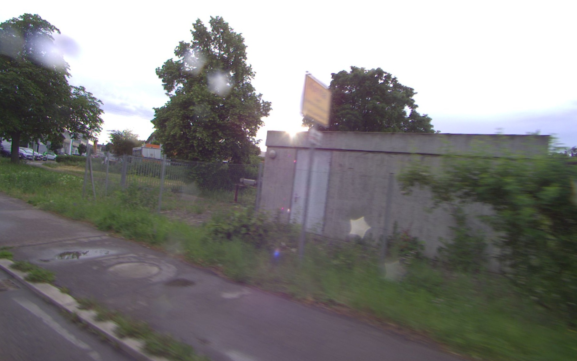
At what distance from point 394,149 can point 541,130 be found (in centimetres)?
320

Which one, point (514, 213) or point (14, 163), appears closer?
point (514, 213)

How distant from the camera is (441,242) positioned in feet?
26.0

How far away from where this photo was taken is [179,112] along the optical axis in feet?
64.9

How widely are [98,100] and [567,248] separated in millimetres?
29457

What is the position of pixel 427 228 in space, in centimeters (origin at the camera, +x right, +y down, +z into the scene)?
(358, 121, 813)

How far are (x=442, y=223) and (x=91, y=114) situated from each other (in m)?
29.2

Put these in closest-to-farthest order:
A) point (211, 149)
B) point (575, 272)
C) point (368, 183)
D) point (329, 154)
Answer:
point (575, 272) < point (368, 183) < point (329, 154) < point (211, 149)

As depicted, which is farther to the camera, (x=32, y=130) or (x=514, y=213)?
(x=32, y=130)

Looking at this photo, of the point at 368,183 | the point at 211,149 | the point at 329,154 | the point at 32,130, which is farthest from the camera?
the point at 32,130

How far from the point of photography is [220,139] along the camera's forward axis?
799 inches

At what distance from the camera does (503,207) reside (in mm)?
4386

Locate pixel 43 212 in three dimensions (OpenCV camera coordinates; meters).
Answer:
(-5.99, 0.76, 7.55)

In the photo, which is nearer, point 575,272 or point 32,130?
point 575,272

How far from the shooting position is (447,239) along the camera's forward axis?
7.88 meters

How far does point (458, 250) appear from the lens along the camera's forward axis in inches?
304

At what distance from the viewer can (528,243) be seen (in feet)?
14.0

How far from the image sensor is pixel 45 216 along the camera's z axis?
23.7 ft

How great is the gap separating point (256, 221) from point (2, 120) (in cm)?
2404

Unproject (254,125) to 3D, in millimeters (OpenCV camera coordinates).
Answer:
(-2277, -3488, 20929)

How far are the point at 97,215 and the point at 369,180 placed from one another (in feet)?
23.2

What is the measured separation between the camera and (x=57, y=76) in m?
22.2

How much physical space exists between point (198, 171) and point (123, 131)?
41278 mm
